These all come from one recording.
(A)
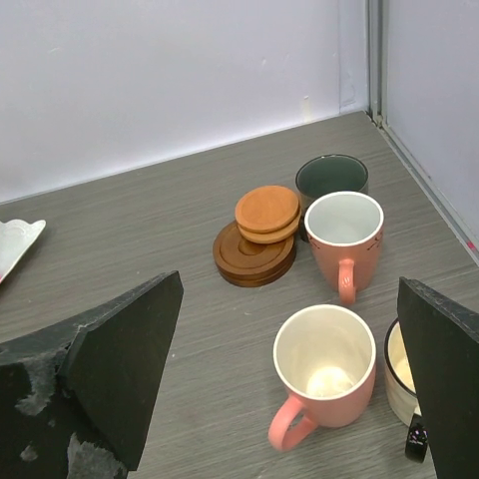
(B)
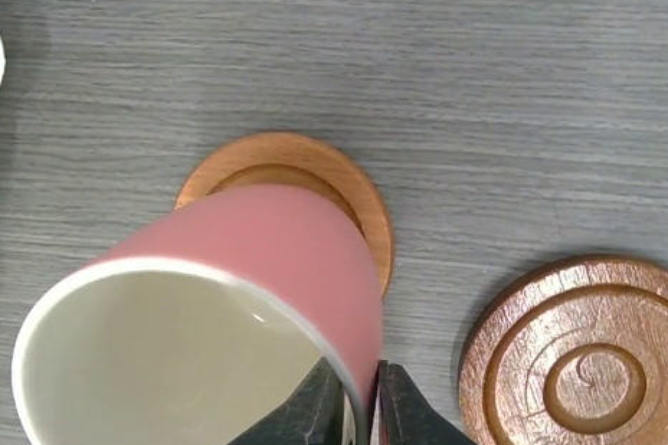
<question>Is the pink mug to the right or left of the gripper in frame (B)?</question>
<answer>Left.</answer>
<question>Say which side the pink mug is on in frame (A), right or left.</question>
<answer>Right.</answer>
